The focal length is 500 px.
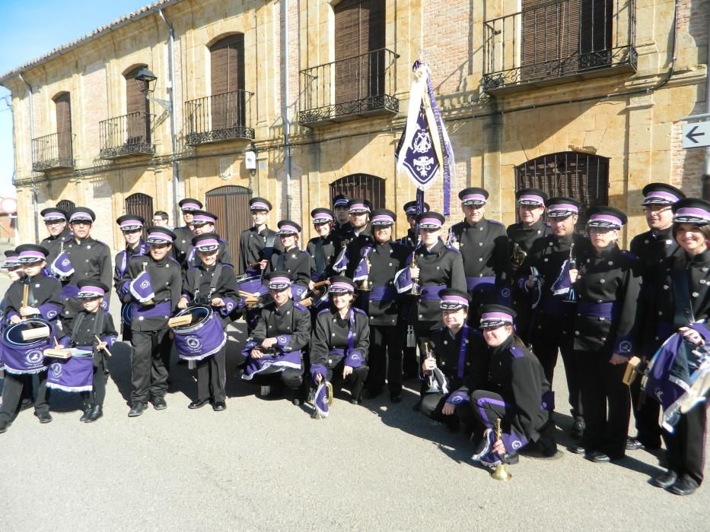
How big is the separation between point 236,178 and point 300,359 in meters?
10.2

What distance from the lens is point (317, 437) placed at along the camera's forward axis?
14.8ft

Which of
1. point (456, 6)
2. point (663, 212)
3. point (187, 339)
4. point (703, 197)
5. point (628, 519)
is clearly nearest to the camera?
point (628, 519)

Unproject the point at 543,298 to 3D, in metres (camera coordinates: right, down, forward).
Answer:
(1.71, 0.29, 4.56)

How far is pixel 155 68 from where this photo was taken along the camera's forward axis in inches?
637

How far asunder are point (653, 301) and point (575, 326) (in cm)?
59

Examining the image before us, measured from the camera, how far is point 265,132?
44.6ft

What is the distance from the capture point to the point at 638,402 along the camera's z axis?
409cm

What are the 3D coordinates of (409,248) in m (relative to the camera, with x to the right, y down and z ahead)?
(0.60, -0.19, 5.59)

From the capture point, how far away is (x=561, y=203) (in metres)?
4.46

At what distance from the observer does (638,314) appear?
380cm

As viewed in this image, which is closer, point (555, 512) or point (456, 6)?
point (555, 512)

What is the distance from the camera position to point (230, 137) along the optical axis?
45.4ft

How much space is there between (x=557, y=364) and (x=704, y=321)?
3623mm

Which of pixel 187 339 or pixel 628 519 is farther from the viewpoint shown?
pixel 187 339

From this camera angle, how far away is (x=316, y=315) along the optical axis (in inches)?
232

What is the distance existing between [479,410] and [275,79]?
11.5 m

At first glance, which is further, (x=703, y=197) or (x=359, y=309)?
(x=703, y=197)

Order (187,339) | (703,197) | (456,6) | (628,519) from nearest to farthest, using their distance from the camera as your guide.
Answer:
(628,519)
(187,339)
(703,197)
(456,6)

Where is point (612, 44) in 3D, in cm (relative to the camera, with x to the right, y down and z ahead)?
(424, -366, 830)

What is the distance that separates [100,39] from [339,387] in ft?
58.4

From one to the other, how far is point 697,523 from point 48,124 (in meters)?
24.4

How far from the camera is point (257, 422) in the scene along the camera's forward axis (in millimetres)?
4883
